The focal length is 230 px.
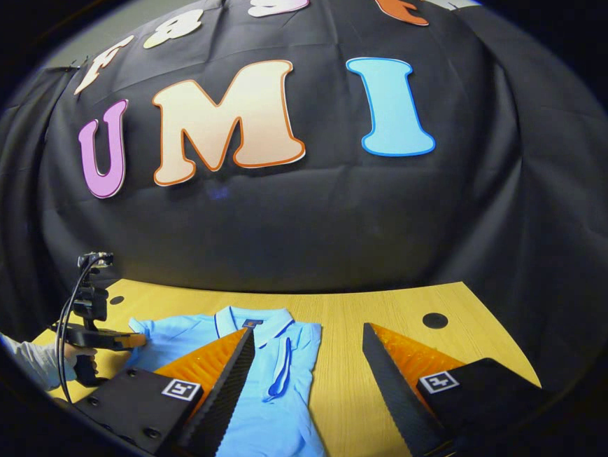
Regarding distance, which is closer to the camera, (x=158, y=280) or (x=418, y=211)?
(x=418, y=211)

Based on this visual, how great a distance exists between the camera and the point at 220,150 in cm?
42.2

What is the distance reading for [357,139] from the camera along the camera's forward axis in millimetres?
412

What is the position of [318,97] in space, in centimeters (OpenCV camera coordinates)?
(3.0, -31.4, 39.5)

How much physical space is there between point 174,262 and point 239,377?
534 millimetres

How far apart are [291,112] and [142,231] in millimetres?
496

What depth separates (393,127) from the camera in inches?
15.65

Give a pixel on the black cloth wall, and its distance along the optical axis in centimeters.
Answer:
(306, 228), 47.2 centimeters

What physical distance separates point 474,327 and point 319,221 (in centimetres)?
41.8

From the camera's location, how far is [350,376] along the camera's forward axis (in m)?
0.268

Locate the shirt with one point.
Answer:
(278, 410)

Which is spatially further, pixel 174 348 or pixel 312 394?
pixel 174 348

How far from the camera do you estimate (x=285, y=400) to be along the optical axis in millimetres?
221

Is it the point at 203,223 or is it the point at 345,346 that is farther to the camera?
the point at 203,223

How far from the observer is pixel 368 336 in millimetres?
132

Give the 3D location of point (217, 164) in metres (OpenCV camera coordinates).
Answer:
(-0.182, -0.155, 0.432)

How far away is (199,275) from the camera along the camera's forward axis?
0.534 m

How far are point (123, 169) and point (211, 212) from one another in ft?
0.936

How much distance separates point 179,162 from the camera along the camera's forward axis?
1.393ft
